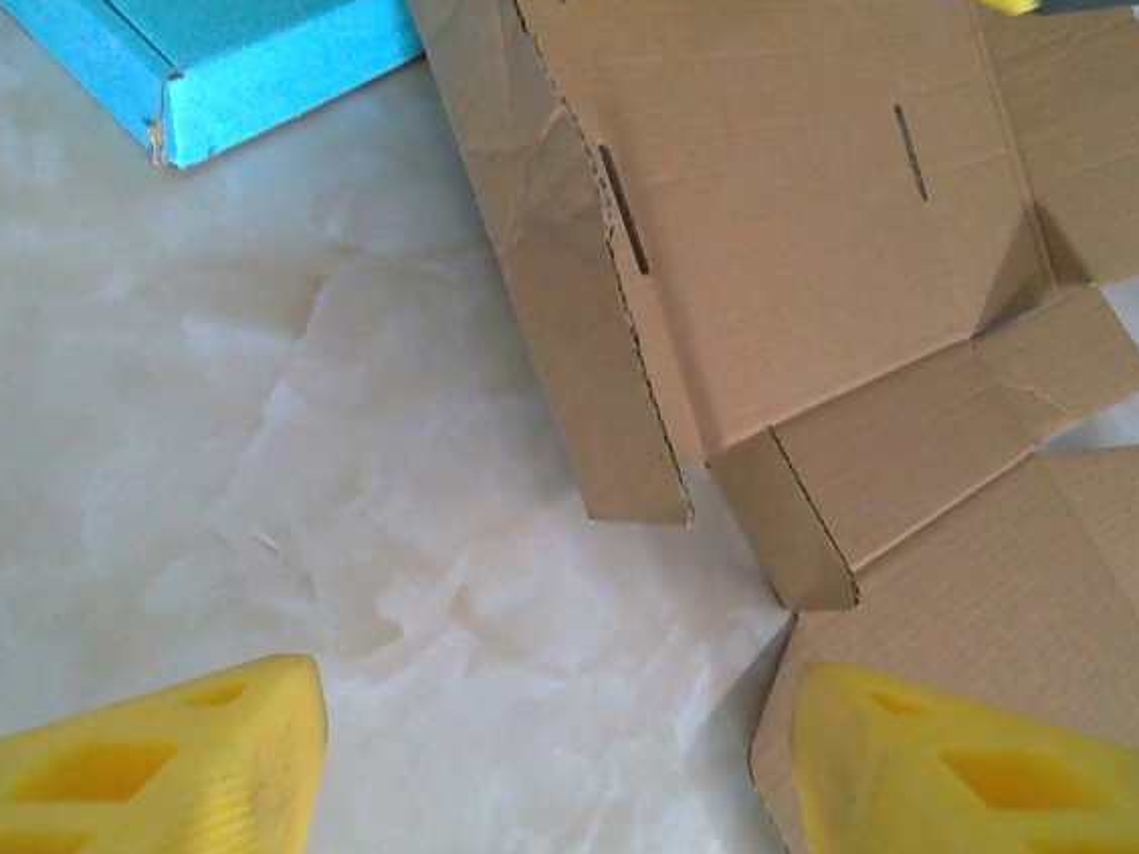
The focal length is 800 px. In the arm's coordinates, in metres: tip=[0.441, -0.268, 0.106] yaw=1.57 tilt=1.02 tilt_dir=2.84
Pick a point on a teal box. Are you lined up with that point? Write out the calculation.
Teal box: pixel (209, 29)
Going straight down, the gripper lands at: (378, 757)
Gap right in the image: about -0.065 m
Gap up in the image: about 0.147 m
Image right, in the arm's axes = (cos(yaw), sin(yaw)) = (cos(1.57), sin(1.57)) = (0.001, 1.000)
Image up, in the arm's axes = (-sin(yaw), cos(yaw)) = (-1.000, 0.001)
Move = gap right * image right + gap up * image up = -0.065 * (0.001, 1.000) + 0.147 * (-1.000, 0.001) = (-0.147, -0.065) m
Goal = tip + move = (0.441, -0.268) + (-0.147, -0.065) = (0.294, -0.333) m
Distance to move = sqrt((-0.147)^2 + (-0.065)^2) = 0.161 m
Lined up (within 0.02 m)? 0.161 >= 0.02, so no
